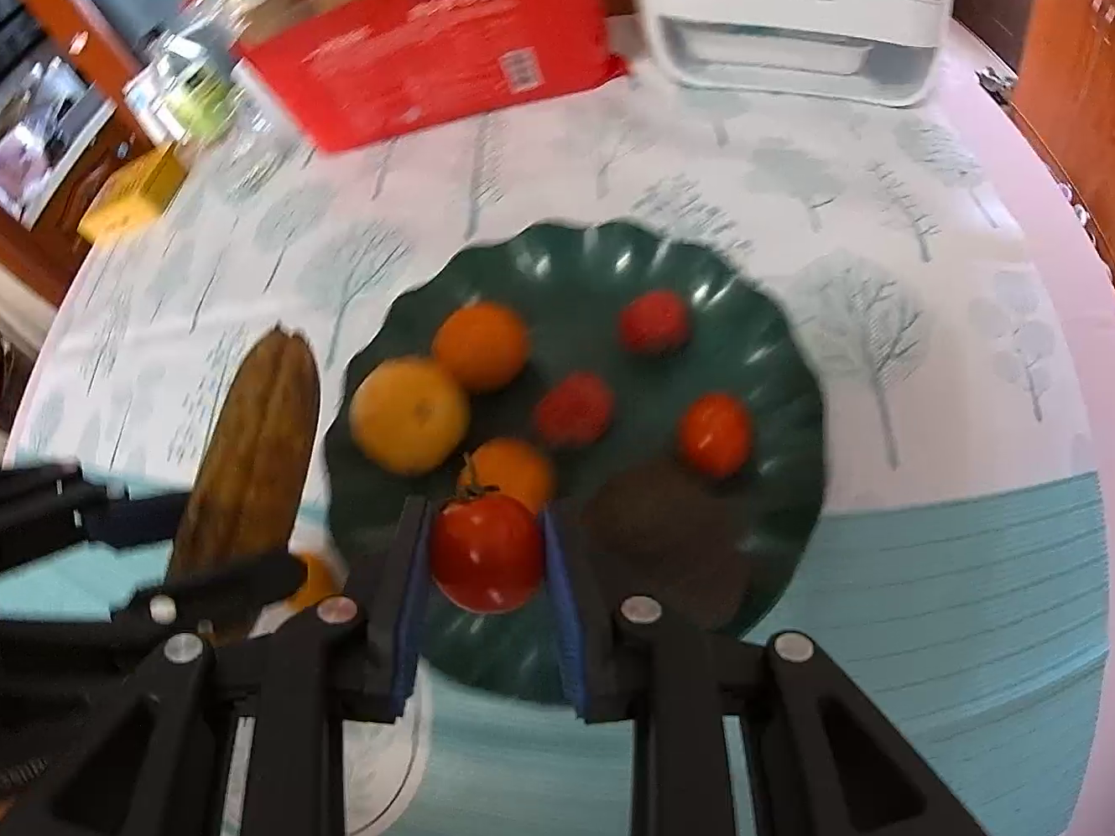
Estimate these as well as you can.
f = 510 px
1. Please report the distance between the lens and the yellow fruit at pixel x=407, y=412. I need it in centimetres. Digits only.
22
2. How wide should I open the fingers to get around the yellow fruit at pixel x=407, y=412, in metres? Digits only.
0.05
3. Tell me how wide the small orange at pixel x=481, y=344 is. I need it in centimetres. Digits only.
4
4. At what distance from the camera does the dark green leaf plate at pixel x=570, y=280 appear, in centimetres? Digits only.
27
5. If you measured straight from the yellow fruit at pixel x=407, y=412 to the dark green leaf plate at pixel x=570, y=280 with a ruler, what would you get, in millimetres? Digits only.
117
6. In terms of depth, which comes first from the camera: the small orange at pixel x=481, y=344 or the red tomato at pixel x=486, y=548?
red tomato
